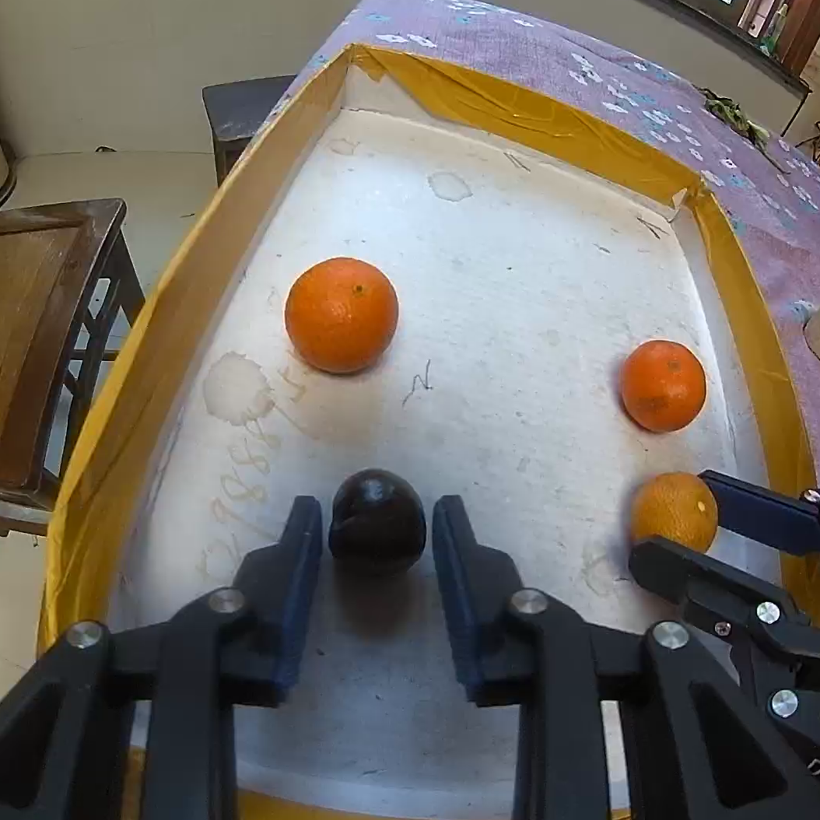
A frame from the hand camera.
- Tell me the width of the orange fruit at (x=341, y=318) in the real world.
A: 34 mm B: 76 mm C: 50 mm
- A: 34 mm
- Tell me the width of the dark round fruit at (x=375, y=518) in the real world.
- 23 mm.
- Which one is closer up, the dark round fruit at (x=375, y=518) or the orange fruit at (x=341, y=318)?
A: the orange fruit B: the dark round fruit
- B: the dark round fruit
